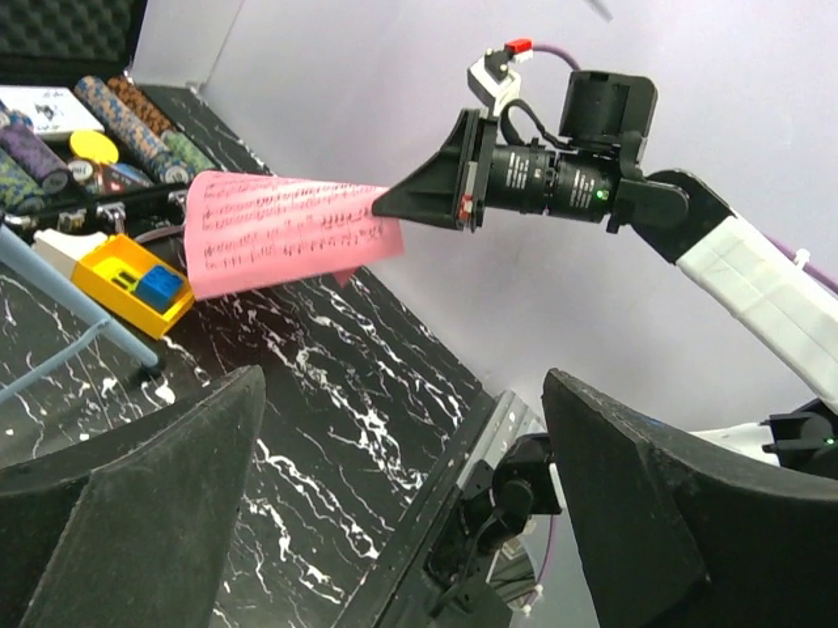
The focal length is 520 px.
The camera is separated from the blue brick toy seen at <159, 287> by 50.1 cm.
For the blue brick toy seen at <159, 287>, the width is 3.4 cm.
